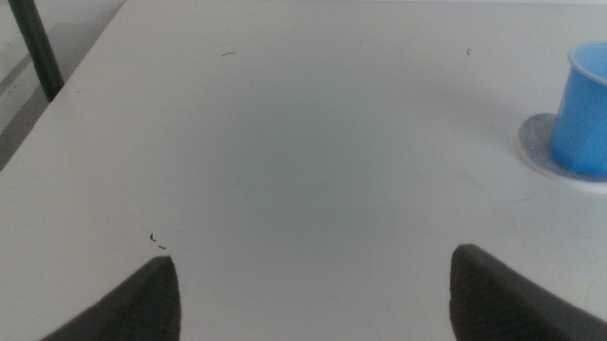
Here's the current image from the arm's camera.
Work out which of the cup at column 589, row 112 and the mat at column 538, row 142 is closer to the camera. Answer in a sentence.
Answer: The cup at column 589, row 112 and the mat at column 538, row 142 differ in depth, and the closer of them is the cup.
Work out which of the point at column 497, row 66 and the point at column 58, row 302 is closer to the camera. Answer in a sentence.
Answer: The point at column 497, row 66 and the point at column 58, row 302 differ in depth, and the closer of them is the point at column 58, row 302.
Work out which of the point at column 553, row 305 and the point at column 338, row 71 is closer to the camera. Answer in a sentence.
Answer: The point at column 553, row 305 and the point at column 338, row 71 differ in depth, and the closer of them is the point at column 553, row 305.
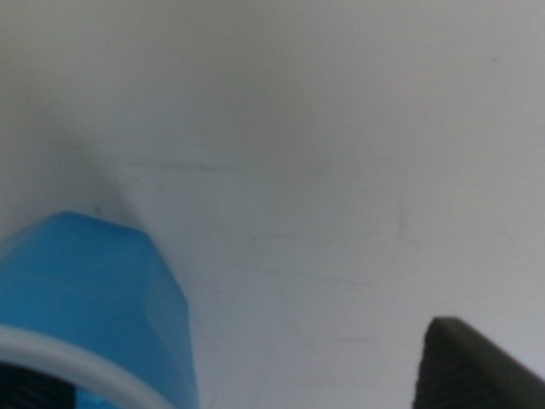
Work out which of the cup at column 52, row 320 and the point at column 481, row 163 is closer to the camera. Answer in a sentence.
Answer: The cup at column 52, row 320 and the point at column 481, row 163 differ in depth, and the closer of them is the cup at column 52, row 320.
Work out which of the point at column 502, row 399 and the point at column 433, row 170 is closer to the camera. Answer in a sentence.
Answer: The point at column 502, row 399 and the point at column 433, row 170 differ in depth, and the closer of them is the point at column 502, row 399.
